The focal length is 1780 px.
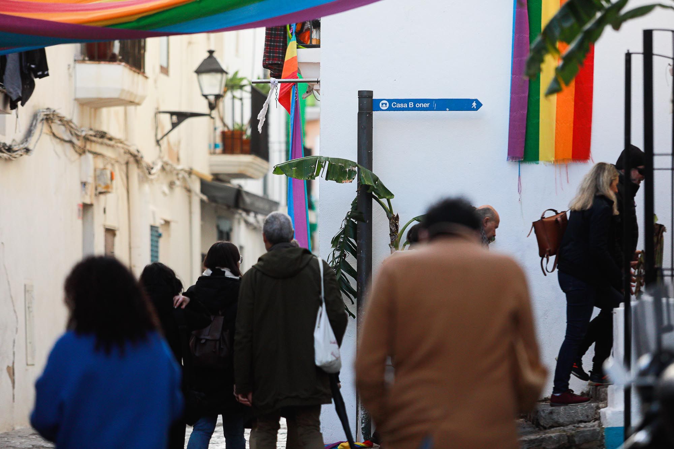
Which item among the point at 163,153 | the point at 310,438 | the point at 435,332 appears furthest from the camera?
the point at 163,153

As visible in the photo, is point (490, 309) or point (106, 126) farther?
point (106, 126)

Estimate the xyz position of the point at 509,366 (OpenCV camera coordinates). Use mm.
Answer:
(687, 568, 7075)

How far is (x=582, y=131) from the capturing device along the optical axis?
17123 millimetres

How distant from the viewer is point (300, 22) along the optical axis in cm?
1518

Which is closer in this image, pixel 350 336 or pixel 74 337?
pixel 74 337

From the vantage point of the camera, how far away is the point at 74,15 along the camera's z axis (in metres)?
14.1

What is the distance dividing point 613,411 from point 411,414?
684 cm

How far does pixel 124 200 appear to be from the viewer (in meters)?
31.9

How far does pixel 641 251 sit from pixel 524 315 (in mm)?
7289

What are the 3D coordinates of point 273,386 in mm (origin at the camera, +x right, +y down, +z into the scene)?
(-408, 1034, 11349)

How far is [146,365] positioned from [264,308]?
13.6ft

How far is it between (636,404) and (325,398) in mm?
2783

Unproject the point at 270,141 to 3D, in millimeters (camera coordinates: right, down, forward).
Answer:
(-1991, -2490, 53104)

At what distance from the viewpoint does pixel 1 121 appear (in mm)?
22313

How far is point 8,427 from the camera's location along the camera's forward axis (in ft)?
72.7

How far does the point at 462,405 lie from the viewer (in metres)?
6.88

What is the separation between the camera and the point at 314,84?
19849mm

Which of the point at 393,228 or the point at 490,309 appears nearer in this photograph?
the point at 490,309

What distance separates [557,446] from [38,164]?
42.1ft

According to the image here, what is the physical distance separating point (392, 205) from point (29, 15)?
4.71 metres

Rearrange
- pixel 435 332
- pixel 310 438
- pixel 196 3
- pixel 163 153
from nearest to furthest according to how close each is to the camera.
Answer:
pixel 435 332
pixel 310 438
pixel 196 3
pixel 163 153

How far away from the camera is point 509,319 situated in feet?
23.2
